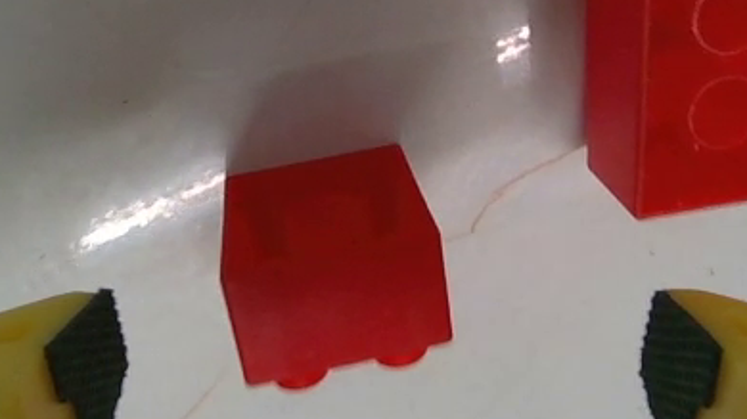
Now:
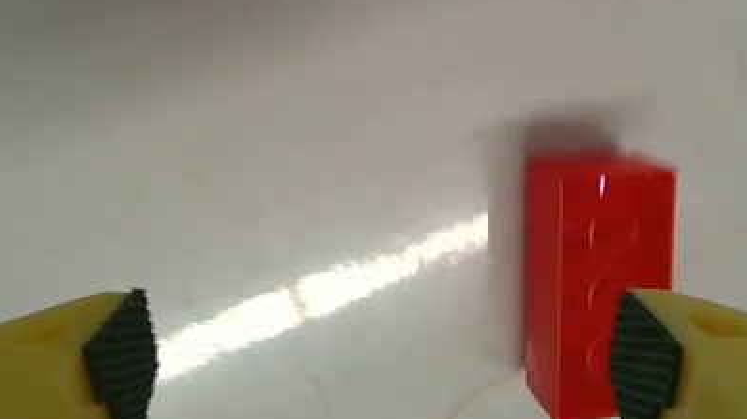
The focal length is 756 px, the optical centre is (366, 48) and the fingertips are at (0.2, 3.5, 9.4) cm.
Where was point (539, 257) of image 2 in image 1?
out of view
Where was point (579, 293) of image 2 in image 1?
[677, 19]
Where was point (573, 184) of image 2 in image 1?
out of view
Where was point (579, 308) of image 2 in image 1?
[676, 43]
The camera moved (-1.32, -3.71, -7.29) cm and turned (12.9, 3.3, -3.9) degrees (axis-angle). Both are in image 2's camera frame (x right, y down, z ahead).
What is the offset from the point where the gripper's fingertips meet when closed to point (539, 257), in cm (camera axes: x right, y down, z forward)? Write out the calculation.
In image 1: out of view, so can't triangulate
Estimated depth ~ 19.3 cm
Right of the camera = (x - centre x) * depth / focal length = (539 - 366) * 19.3 / 756 = 4.4 cm
Down from the camera = (y - centre y) * depth / focal length = (257 - 48) * 19.3 / 756 = 5.3 cm
Offset = (right, down, depth) - fingertips = (4.4, 5.3, 19.3) - (0.2, 3.5, 9.4) = (4.2, 1.8, 9.9) cm
Would closing now pinch that exact spot? no
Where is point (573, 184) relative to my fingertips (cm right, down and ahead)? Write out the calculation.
In image 1: out of view, so can't triangulate
Estimated depth ~ 18.1 cm
Right of the camera = (x - centre x) * depth / focal length = (573 - 366) * 18.1 / 756 = 5.0 cm
Down from the camera = (y - centre y) * depth / focal length = (184 - 48) * 18.1 / 756 = 3.3 cm
Offset = (right, down, depth) - fingertips = (5.0, 3.3, 18.1) - (0.2, 3.5, 9.4) = (4.8, -0.2, 8.7) cm
Would closing now pinch that exact spot? no
